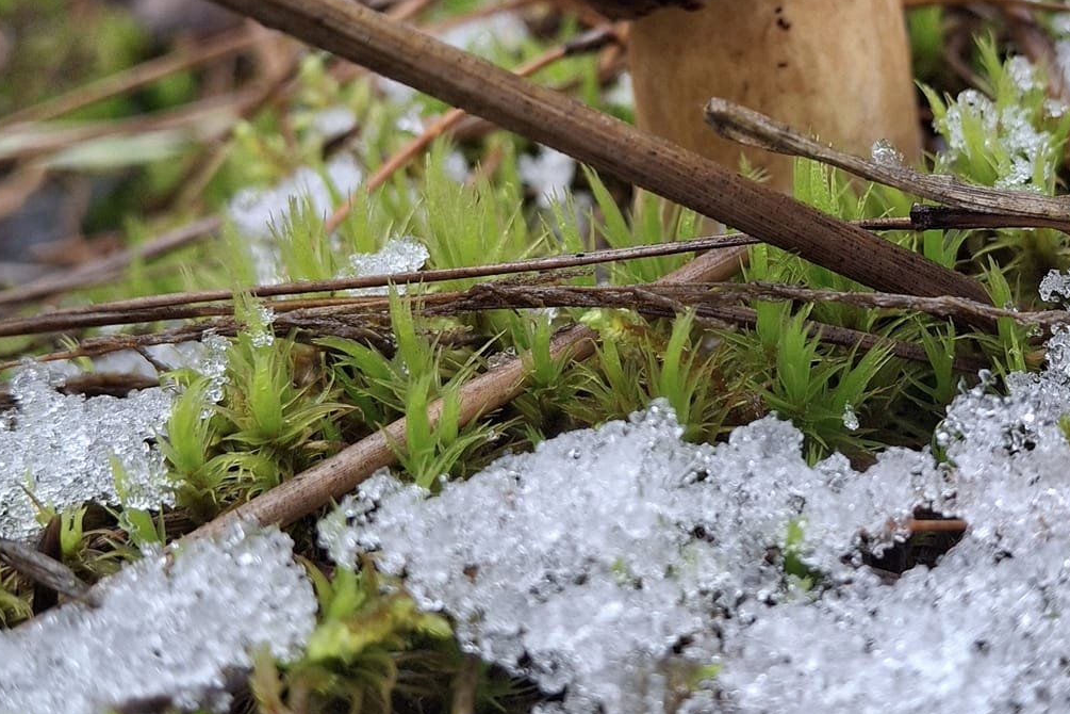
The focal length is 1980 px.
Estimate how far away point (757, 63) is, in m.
0.203
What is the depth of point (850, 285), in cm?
18.5
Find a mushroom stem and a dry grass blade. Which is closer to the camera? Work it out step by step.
Mushroom stem: at (787, 53), depth: about 20.3 cm
Dry grass blade: at (471, 409), depth: about 17.9 cm
Comparison: 17.9 < 20.3
Closer to the camera: dry grass blade
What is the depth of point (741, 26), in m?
0.202
